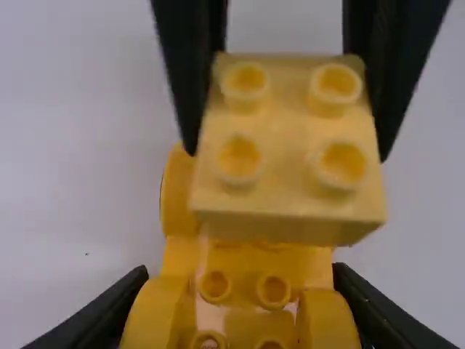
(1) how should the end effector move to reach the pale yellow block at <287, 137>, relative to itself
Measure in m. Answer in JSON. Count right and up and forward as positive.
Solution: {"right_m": 0.008, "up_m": 0.057, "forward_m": -0.021}
